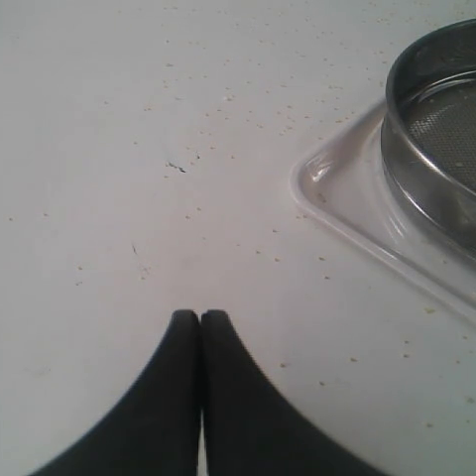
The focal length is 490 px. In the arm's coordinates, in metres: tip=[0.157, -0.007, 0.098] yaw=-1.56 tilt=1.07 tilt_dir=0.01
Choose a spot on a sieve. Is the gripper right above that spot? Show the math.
Sieve: pixel (445, 133)
Going straight down, the gripper lands at: (191, 464)
Error right in the picture ~ 0.163 m
Error up in the picture ~ 0.195 m
Picture right, in the arm's axes = (cos(yaw), sin(yaw)) = (cos(-1.56), sin(-1.56)) = (0.011, -1.000)
Picture up, in the arm's axes = (-sin(yaw), cos(yaw)) = (1.000, 0.011)
Move = error right * picture right + error up * picture up = 0.163 * (0.011, -1.000) + 0.195 * (1.000, 0.011) = (0.197, -0.161) m
Target = tip + move = (0.157, -0.007) + (0.197, -0.161) = (0.354, -0.168) m
Length of the move = sqrt(0.197**2 + (-0.161)**2) = 0.254 m
Lined up (within 0.02 m)? 0.254 >= 0.02, so no
